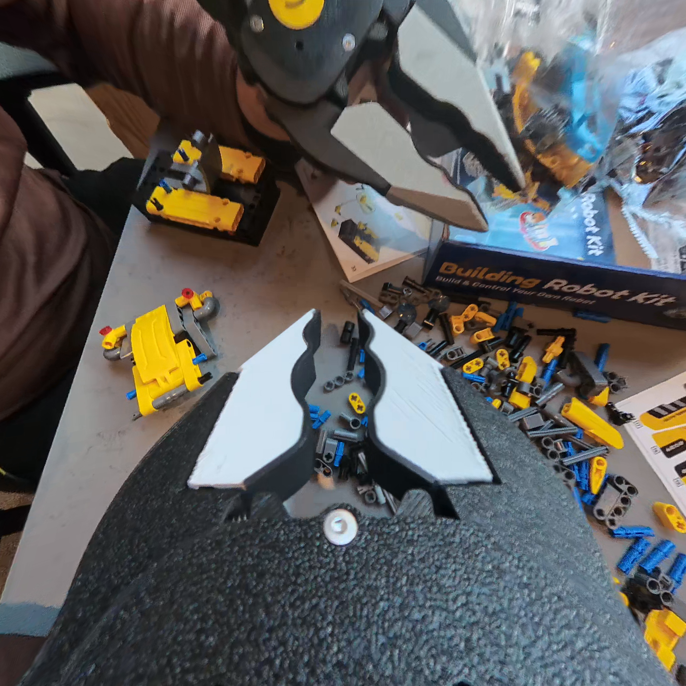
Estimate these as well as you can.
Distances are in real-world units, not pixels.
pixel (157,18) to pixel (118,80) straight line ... 0.092 m
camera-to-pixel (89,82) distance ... 0.295 m
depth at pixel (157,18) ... 0.207 m
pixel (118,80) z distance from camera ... 0.263 m
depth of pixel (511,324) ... 0.215 m
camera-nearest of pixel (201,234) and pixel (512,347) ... pixel (512,347)
